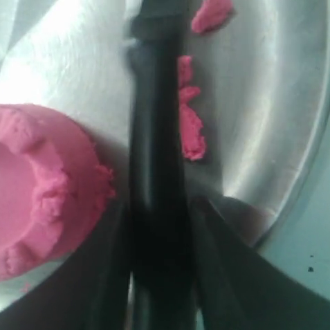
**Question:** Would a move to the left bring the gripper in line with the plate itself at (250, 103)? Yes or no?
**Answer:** No

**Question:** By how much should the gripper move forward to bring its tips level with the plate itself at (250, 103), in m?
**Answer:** About 0.027 m

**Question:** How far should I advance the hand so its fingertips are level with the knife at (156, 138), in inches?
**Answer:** About 0.2 in

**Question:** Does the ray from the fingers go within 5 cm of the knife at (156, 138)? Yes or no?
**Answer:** Yes

